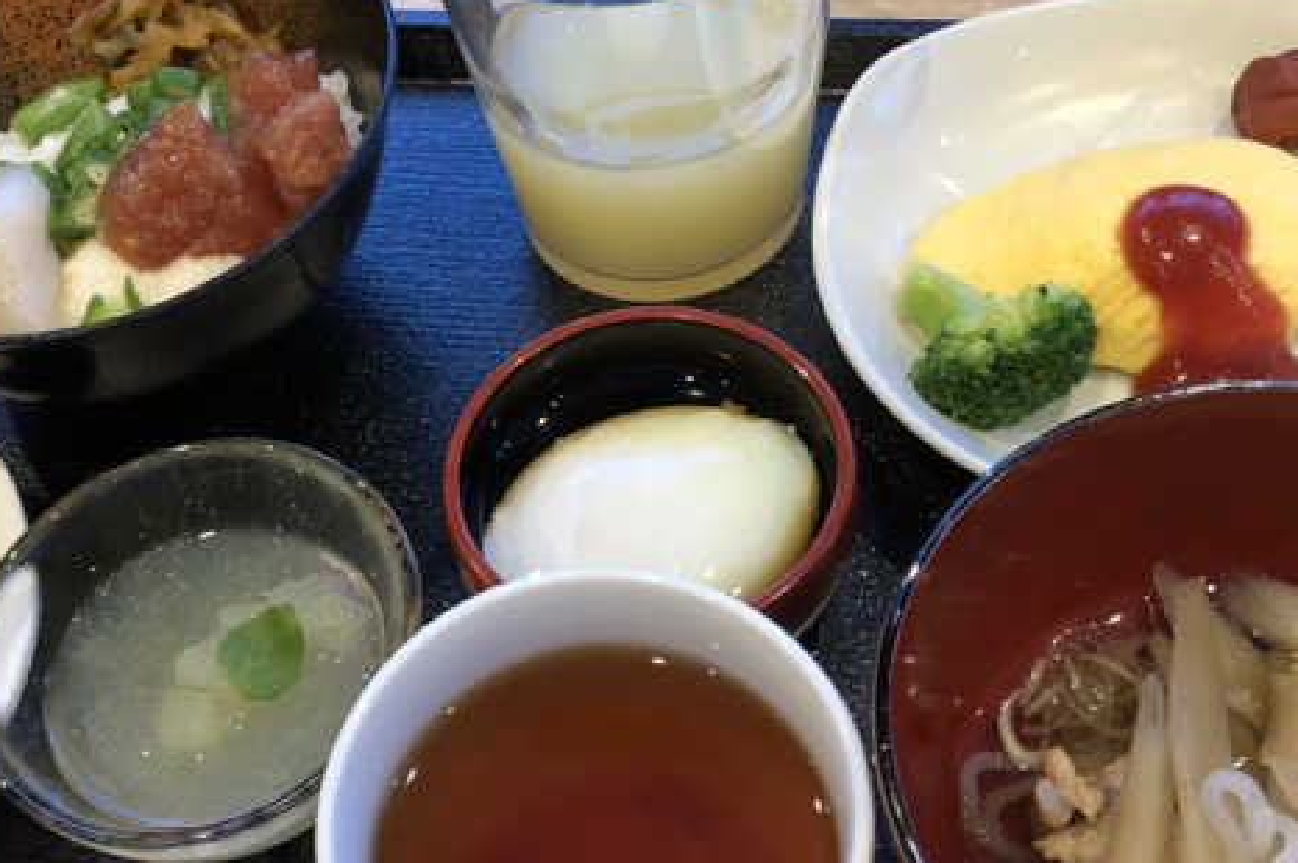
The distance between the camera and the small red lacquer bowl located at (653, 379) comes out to 0.424 m.
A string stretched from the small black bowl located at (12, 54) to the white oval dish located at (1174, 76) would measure 0.257 m.
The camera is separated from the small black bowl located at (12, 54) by 0.489 m.
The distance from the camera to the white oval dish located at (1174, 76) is 0.472 m.
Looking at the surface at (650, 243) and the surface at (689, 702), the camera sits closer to the surface at (689, 702).
